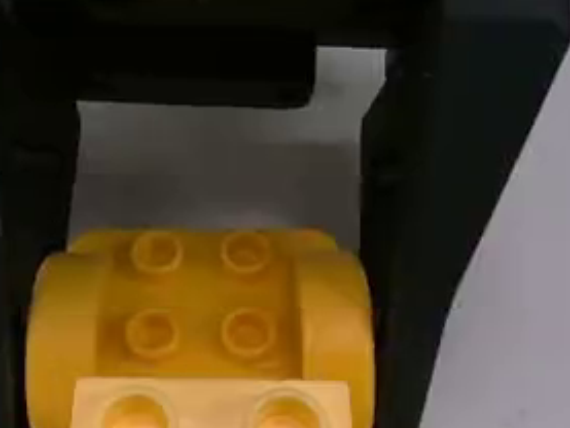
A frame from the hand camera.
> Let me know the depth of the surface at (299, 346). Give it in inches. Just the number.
4.6
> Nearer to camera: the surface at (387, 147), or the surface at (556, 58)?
surface at (556, 58)
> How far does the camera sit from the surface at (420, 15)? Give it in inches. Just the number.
4.8
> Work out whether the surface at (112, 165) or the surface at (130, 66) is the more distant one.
surface at (112, 165)
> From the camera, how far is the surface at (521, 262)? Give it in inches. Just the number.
7.0
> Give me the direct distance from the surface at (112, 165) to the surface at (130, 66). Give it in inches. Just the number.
1.6
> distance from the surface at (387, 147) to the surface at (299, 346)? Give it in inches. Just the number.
1.6
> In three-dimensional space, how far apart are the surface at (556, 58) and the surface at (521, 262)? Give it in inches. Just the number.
2.8
